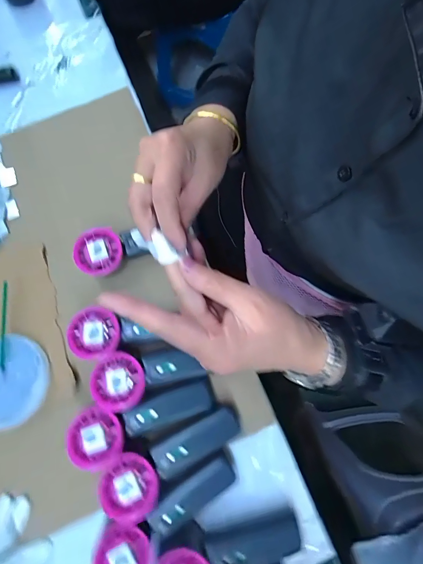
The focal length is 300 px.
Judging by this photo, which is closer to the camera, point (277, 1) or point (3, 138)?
point (277, 1)

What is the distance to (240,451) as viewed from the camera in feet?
1.324

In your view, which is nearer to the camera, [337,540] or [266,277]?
[266,277]

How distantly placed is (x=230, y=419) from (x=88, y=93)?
491 mm

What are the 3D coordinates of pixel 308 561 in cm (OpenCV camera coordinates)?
(10.4, 29.6, 41.2)

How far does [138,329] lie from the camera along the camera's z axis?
37.3 cm

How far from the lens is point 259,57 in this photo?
0.228 m

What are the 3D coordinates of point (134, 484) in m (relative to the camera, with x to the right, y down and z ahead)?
(-0.081, 0.195, 0.352)

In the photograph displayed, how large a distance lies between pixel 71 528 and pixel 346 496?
0.766 metres

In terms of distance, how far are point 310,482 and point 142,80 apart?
4.810 ft

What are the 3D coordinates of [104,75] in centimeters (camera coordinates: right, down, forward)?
(-16.8, -32.7, 41.2)

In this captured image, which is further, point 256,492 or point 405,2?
point 256,492

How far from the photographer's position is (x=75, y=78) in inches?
16.27

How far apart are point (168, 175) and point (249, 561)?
0.398 m

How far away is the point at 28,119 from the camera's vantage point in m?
0.404

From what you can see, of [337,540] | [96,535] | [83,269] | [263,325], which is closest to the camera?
[263,325]

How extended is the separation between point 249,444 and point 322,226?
283mm

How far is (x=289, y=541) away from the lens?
0.382 m

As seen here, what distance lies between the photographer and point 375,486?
2.533 ft

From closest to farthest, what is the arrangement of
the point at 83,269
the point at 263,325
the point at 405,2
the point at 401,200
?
the point at 405,2 → the point at 401,200 → the point at 263,325 → the point at 83,269

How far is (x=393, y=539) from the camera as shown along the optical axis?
631 mm

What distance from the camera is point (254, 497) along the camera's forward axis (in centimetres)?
40.5

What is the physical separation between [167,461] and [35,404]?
170 millimetres
